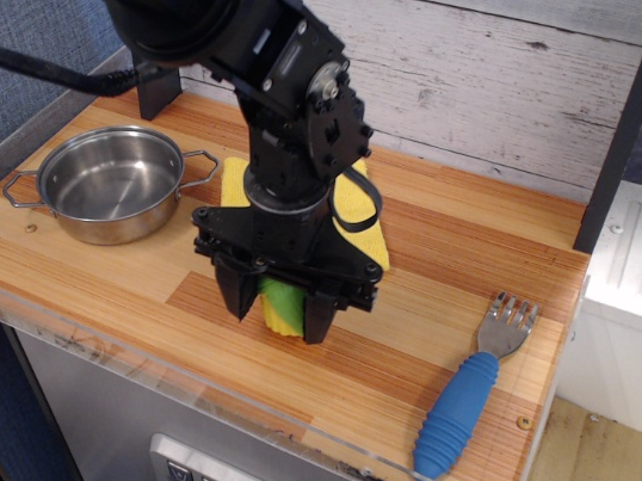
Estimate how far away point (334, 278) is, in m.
0.364
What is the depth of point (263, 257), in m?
0.359
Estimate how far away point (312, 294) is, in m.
0.366
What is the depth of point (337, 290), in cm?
36.3
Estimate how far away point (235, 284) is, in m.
0.384
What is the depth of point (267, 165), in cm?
31.3
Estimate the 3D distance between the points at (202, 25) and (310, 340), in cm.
23.0
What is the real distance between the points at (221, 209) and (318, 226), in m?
0.053
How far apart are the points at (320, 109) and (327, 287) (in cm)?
11.7
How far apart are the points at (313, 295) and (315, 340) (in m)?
0.040
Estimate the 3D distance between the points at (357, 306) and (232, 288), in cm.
6.8
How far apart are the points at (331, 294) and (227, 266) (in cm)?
5.6
